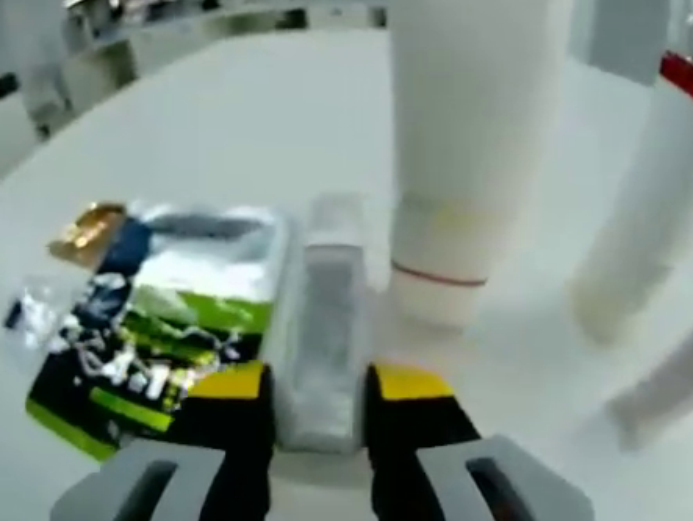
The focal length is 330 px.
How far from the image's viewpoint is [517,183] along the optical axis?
87 millimetres

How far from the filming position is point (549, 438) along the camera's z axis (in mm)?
106

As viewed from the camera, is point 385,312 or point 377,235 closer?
point 385,312

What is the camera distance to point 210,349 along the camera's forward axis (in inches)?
5.30

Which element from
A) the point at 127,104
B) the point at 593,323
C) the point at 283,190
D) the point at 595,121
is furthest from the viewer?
the point at 127,104

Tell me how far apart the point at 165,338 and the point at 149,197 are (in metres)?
0.132

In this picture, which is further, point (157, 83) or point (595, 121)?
point (157, 83)

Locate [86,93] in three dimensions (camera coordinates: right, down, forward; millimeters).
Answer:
(-2375, -1471, 2064)

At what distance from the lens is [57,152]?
0.300m

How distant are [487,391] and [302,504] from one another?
0.278 ft

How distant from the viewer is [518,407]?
11.8 centimetres

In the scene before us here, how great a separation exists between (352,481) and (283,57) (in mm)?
603

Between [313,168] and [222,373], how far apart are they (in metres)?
0.177

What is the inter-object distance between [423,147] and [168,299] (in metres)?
0.139

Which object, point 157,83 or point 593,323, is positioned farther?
point 157,83

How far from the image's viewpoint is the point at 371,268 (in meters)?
0.172

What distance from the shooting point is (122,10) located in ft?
8.704

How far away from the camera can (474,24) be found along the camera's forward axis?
0.193 feet

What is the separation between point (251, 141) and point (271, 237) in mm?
132

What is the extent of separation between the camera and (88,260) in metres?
0.172

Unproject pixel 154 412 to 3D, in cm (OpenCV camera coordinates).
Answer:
(-7.8, 6.6, 11.2)

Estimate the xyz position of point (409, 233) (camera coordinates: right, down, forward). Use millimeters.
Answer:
(22, -9, 114)

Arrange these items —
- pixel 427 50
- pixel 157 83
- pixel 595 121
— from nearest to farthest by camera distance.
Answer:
pixel 427 50
pixel 595 121
pixel 157 83
